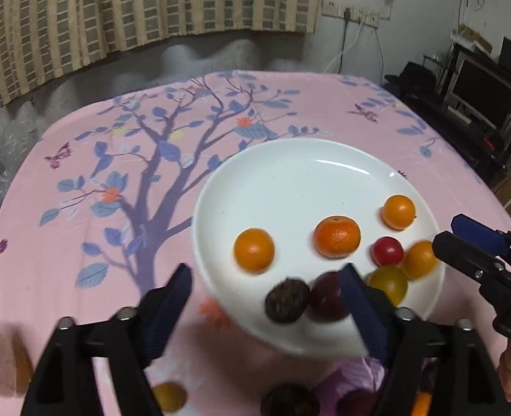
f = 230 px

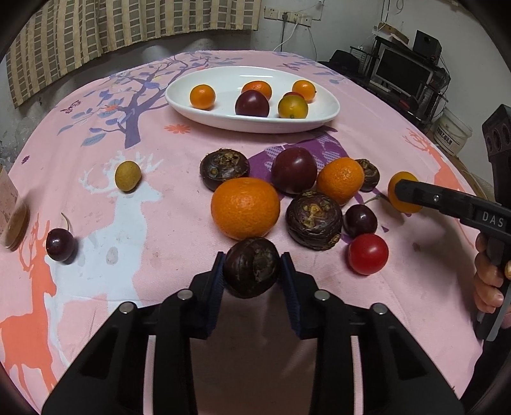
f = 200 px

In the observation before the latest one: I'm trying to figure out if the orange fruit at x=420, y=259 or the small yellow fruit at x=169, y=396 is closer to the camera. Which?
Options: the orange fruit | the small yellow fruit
the small yellow fruit
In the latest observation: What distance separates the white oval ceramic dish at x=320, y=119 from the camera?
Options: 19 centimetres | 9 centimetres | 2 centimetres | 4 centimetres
19 centimetres
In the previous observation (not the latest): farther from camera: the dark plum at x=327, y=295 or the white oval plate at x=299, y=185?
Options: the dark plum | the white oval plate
the white oval plate
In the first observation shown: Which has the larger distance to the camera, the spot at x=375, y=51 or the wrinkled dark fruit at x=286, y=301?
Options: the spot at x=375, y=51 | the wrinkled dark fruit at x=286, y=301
the spot at x=375, y=51
